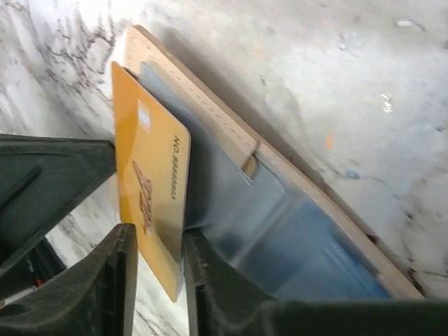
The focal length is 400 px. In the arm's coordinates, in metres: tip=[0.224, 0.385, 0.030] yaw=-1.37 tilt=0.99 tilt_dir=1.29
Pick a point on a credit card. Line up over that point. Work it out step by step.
Credit card: at (153, 179)
Where the gripper would land: (158, 231)
Offset right in the image ≈ -0.002 m
Offset up in the image ≈ 0.022 m
Image right, in the arm's axes = (cos(yaw), sin(yaw)) = (cos(-1.37), sin(-1.37)) = (0.199, -0.980)
Image up, in the arm's axes = (-sin(yaw), cos(yaw)) = (0.980, 0.199)
Move = offset right * image right + offset up * image up = -0.002 * (0.199, -0.980) + 0.022 * (0.980, 0.199) = (0.021, 0.006) m
New position = tip + move = (0.224, 0.385) + (0.021, 0.006) = (0.245, 0.391) m
Distance to move = sqrt(0.021^2 + 0.006^2) = 0.022 m
Already lined up (within 0.02 m)? 0.022 >= 0.02, so no
